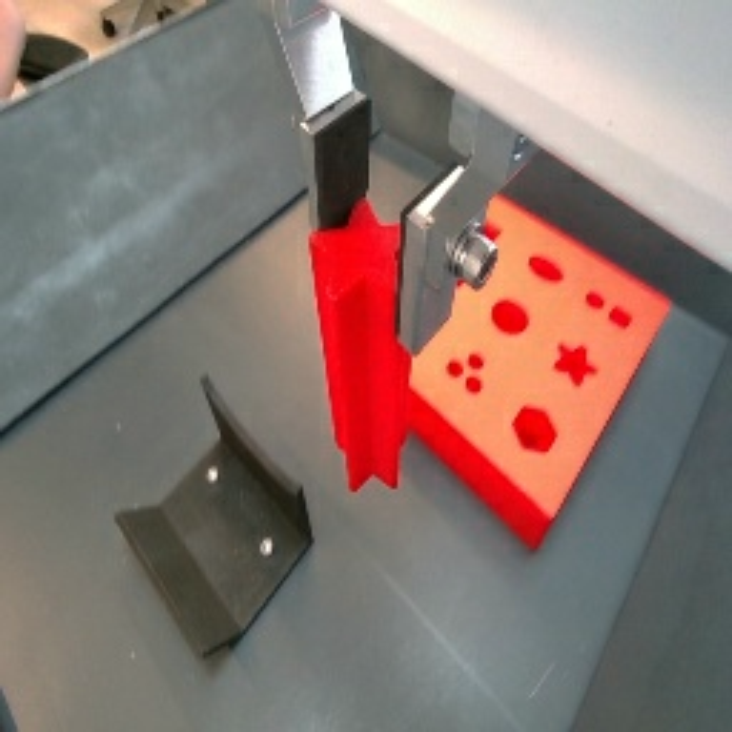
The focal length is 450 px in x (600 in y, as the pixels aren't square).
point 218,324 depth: 503 mm.
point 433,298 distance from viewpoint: 126 mm.
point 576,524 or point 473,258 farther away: Point 576,524.
